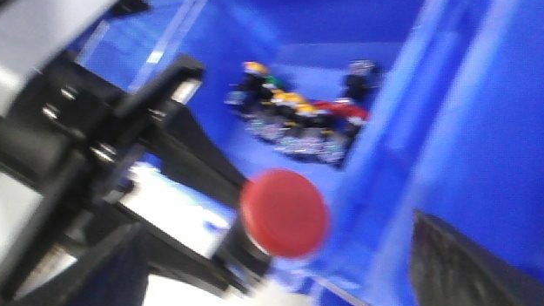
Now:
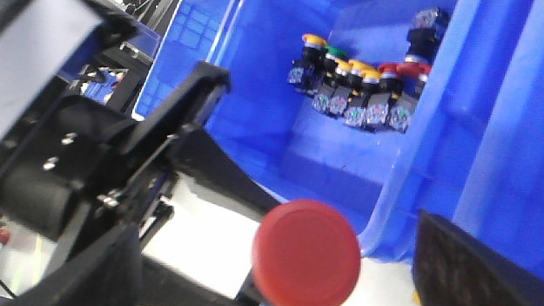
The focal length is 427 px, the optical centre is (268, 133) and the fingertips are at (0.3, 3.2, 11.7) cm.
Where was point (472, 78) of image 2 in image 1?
[405, 123]
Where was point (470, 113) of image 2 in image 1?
[401, 153]
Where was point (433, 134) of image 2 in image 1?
[369, 166]
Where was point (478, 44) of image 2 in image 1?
[413, 93]
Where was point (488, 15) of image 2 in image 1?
[423, 71]
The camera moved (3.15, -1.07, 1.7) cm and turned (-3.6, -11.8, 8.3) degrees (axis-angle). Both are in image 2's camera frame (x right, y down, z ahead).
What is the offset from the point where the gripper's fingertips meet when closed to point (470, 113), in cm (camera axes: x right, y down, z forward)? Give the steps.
Match in image 1: (401, 153)
Lens distortion: small
With the camera's turn undone = (401, 153) rotated by (3.6, 11.8, -8.3) degrees = (505, 99)
Shift in x = 505 − 470 = 35 px
Pixels from centre = 505 − 268 = 237 px
Depth = (focal length × move right − pixels from centre × move ahead) / shift = (427 × 3.15 − 237 × 1.7) / 35 = (1345.05 − 402.9) / 35 = 942.15 / 35 = 26.9 cm
Right of the camera ≈ 12.5 cm
Down from the camera ≈ -1.3 cm
From the fingertips = (right, down, depth) − fingertips = (12.5, -1.3, 26.9) − (0.3, 3.2, 11.7) = (12.2, -4.5, 15.2) cm
Between the fingers? no
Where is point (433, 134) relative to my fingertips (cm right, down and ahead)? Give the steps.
Match in image 1: (369, 166)
Lens distortion: small
With the camera's turn undone = (369, 166) rotated by (3.6, 11.8, -8.3) degrees = (470, 118)
Shift in x = 470 − 433 = 37 px
Pixels from centre = 470 − 268 = 202 px
Depth = (focal length × move right − pixels from centre × move ahead) / shift = (427 × 3.15 − 202 × 1.7) / 37 = (1345.05 − 343.4) / 37 = 1001.65 / 37 = 27.1 cm
Right of the camera = (x − centre x) × depth / focal length = (433 − 268) × 27.1 / 427 = 10.5 cm
Down from the camera = (y − centre y) × depth / focal length = (134 − 133) × 27.1 / 427 = 0.1 cm
From the fingertips = (right, down, depth) − fingertips = (10.5, 0.1, 27.1) − (0.3, 3.2, 11.7) = (10.2, -3.1, 15.4) cm
Between the fingers? no
